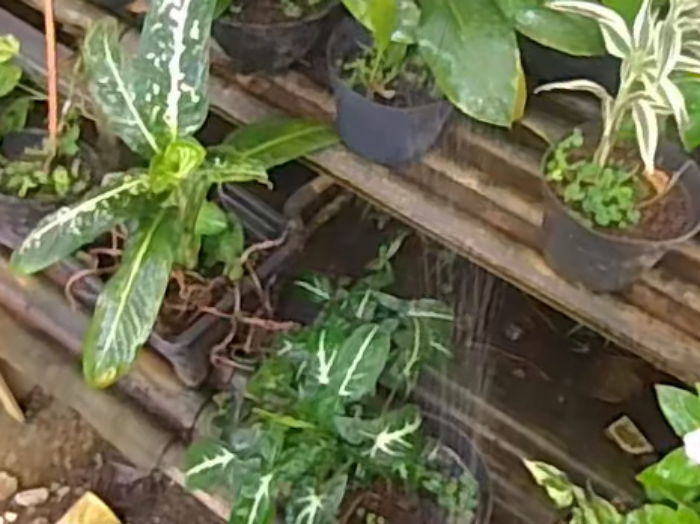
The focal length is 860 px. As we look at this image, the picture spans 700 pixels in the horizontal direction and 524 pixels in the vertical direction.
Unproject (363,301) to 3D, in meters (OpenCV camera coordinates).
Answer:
(0.017, 0.050, 1.120)

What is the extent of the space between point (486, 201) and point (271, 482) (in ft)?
1.451

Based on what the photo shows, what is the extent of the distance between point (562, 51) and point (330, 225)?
1.074 m

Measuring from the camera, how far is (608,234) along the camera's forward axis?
896 mm

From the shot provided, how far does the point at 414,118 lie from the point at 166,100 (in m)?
0.300

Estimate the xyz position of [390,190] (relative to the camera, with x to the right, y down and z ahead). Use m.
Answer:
(0.051, -0.091, 1.079)

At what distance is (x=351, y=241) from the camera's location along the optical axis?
1983 mm

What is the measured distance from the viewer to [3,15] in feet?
5.620

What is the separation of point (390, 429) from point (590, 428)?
39.92 inches

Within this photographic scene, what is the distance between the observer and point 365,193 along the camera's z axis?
1.079 metres

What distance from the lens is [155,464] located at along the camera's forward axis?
1168 millimetres

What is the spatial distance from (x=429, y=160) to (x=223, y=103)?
0.963 ft

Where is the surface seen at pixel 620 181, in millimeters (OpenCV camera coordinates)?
(298, -89, 943)

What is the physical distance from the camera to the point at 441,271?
1.955 m

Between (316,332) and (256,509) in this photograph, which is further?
(316,332)

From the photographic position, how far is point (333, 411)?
0.903 metres

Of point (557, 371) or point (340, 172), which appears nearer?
point (340, 172)

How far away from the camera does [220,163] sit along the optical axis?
3.126 ft

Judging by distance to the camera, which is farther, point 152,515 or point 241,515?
point 152,515

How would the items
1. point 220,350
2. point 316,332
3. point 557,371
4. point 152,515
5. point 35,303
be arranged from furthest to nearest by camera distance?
point 557,371, point 152,515, point 35,303, point 220,350, point 316,332

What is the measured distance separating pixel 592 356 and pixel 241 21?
113.0 cm

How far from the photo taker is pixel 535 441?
117.9 cm

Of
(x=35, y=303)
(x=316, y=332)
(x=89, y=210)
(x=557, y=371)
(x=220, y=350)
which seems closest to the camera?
(x=89, y=210)
